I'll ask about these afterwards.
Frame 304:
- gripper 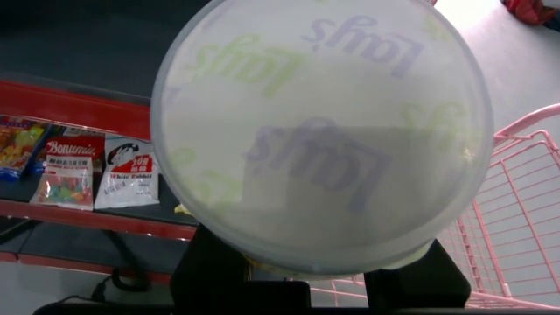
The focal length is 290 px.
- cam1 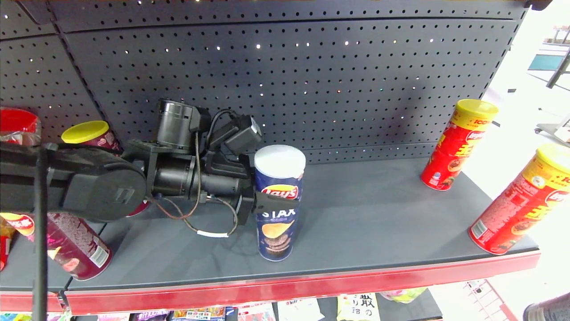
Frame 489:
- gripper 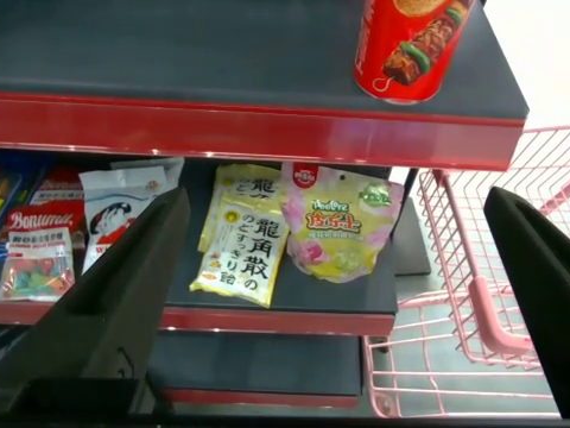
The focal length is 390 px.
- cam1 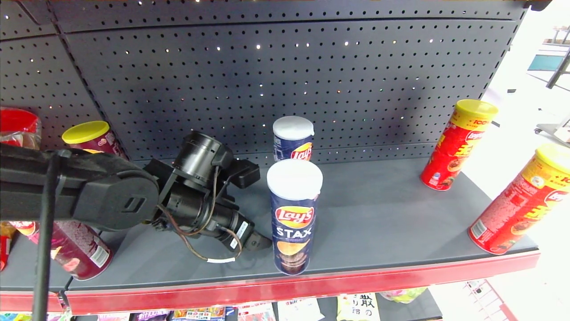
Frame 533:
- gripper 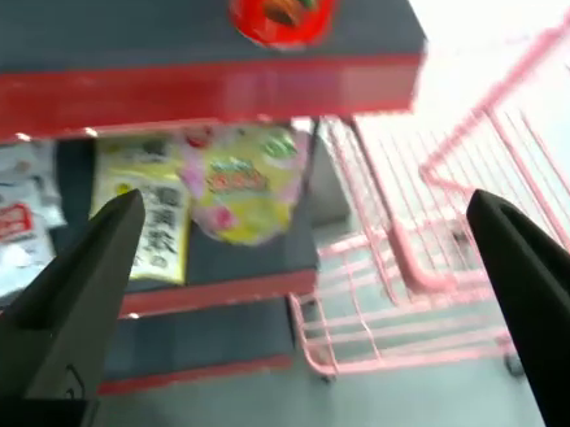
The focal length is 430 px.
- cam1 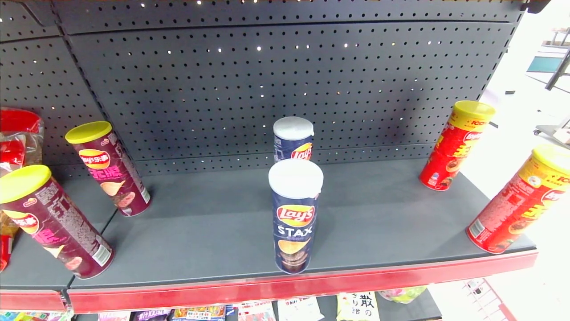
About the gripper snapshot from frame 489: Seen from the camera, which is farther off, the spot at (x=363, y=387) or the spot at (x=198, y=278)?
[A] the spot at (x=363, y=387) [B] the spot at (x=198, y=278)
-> A
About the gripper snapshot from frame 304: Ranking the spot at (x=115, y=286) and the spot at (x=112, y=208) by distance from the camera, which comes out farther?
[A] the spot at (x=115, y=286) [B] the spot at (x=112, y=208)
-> A
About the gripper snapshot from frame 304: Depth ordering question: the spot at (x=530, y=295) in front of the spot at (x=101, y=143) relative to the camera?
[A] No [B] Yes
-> A
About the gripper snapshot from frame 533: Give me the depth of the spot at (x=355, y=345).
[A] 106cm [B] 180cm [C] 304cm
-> A
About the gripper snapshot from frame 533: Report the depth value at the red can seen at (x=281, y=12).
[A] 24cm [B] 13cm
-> A
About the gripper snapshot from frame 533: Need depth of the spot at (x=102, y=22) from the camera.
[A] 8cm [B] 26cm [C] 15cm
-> B
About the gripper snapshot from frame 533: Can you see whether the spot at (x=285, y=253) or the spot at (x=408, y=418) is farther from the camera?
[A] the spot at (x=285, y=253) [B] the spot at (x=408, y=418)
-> B
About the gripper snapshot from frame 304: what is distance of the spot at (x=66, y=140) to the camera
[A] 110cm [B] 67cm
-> B
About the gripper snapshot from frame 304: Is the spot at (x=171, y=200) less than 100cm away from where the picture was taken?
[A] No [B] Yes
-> B
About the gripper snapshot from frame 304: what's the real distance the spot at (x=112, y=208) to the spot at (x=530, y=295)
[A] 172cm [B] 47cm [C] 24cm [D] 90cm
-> A
